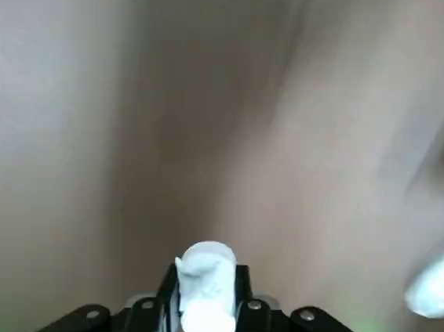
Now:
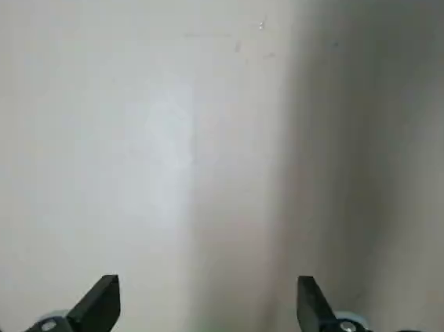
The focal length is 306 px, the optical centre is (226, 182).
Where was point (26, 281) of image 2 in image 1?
out of view
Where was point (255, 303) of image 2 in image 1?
[44, 293]
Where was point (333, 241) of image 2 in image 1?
[140, 211]
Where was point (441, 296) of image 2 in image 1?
[262, 267]
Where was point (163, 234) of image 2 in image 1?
out of view
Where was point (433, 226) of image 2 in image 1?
[254, 193]
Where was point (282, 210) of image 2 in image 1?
[64, 169]
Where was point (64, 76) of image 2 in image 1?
out of view
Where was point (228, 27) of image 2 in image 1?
out of view
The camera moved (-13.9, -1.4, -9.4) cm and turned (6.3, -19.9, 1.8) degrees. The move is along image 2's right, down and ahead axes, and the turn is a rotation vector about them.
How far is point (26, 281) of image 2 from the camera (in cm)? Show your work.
Match in image 1: out of view, so can't triangulate
Depth by eye ≈ 56.8 cm
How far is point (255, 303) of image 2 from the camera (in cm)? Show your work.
Match in image 1: (44, 293)
Lens distortion: small
With the camera's turn undone = (44, 293) rotated by (-6.3, 19.9, -1.8) degrees = (166, 320)
Shift in x = 166 − 255 = -89 px
Pixels from centre = 166 − 226 = -60 px
Depth = (focal length × move right − pixels from centre × move ahead) / shift = (306 × (-13.9) − (-60) × (-9.4)) / (-89) = (-4253.4 − 564) / (-89) = -4817.4 / (-89) = 54.1 cm
